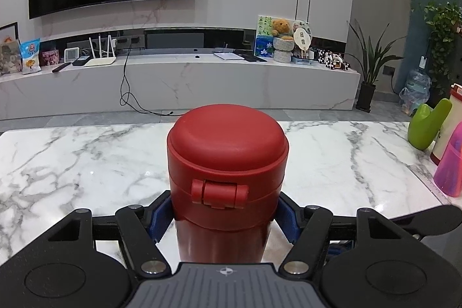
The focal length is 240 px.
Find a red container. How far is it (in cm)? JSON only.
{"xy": [227, 154], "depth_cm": 9.6}
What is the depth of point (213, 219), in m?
0.11
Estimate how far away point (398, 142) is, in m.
0.50
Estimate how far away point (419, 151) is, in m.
0.47
